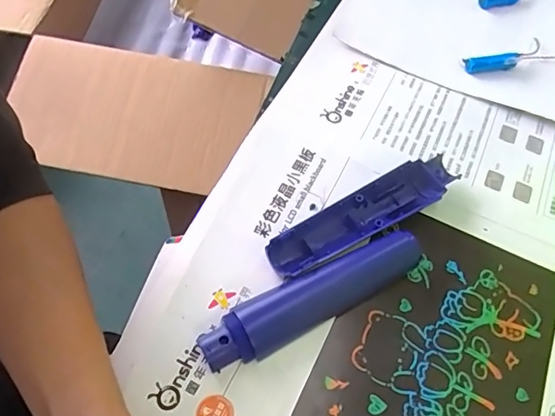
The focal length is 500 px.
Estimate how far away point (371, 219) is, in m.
0.374
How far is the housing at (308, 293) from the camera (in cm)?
34.7
